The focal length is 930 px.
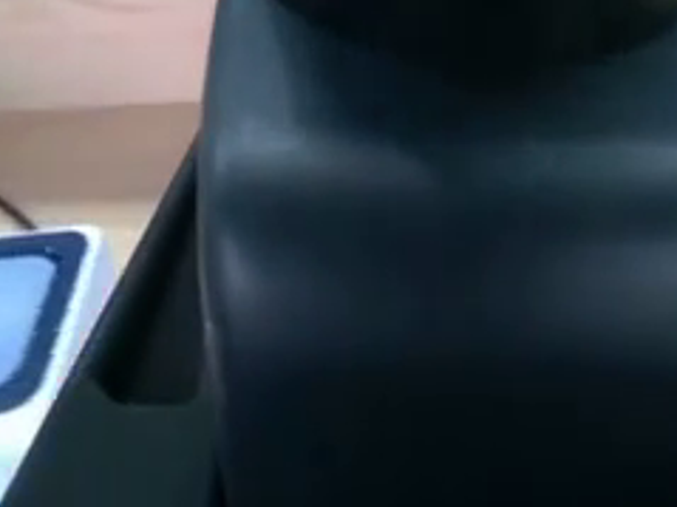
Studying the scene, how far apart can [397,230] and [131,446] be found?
38 mm

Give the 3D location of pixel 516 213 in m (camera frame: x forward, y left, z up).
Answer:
(0.054, -0.010, 0.002)

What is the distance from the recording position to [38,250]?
1.176 feet

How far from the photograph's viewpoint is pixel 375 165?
0.054 m

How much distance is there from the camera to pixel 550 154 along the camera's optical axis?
5.5 cm

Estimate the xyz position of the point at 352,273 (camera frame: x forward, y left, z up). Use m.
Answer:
(0.054, -0.001, -0.001)

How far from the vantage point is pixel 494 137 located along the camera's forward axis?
2.19 inches

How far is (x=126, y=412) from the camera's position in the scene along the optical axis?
84 millimetres

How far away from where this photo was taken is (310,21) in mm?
61

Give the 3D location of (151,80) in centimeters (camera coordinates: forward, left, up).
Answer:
(62.3, 12.5, 11.7)

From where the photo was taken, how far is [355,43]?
60 mm

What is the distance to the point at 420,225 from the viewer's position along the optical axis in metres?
0.054

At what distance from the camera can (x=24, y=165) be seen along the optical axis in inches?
23.02

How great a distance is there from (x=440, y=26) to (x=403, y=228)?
13 millimetres

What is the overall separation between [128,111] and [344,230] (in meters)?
0.596
